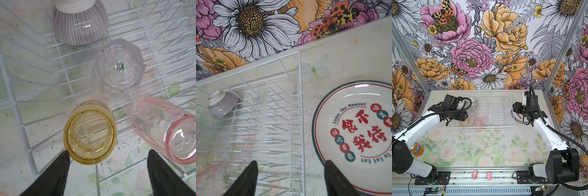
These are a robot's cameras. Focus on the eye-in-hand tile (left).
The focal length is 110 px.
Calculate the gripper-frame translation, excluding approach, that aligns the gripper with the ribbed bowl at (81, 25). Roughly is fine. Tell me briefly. 44 millimeters left and 101 millimeters up, then it's aligned.
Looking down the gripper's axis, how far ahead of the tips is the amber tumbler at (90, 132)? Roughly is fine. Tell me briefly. Roughly 116 millimeters.
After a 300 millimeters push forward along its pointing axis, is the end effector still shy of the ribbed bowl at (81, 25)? No
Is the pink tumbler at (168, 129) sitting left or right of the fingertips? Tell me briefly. Right, judging by the image.
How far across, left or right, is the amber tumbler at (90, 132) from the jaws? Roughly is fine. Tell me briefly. 38 millimeters left, more or less.
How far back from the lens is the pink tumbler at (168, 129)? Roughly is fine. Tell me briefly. I'd say 139 millimeters.
